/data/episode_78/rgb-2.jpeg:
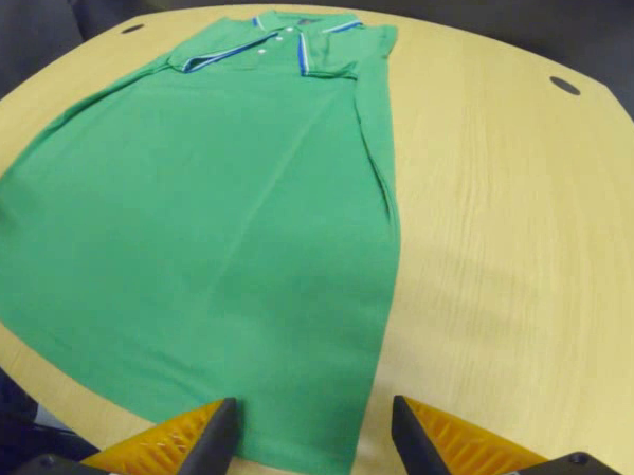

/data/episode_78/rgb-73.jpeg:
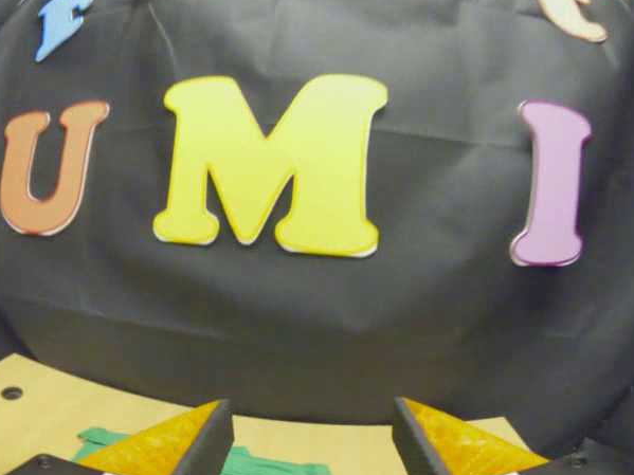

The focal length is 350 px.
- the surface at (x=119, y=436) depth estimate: 0.39m
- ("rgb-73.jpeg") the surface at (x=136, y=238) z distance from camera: 0.50m
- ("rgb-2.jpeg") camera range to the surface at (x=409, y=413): 0.12m
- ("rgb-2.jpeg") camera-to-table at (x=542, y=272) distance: 0.19m
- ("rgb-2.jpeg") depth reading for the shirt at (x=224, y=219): 0.21m
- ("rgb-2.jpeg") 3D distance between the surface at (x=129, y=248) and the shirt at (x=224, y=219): 0.07m
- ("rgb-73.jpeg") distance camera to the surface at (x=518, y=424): 0.51m
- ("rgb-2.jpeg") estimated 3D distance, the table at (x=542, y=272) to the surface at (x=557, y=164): 0.14m
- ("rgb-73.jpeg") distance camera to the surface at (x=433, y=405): 0.52m
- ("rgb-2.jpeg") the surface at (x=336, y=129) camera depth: 0.27m
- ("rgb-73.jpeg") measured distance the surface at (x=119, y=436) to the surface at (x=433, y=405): 0.55m
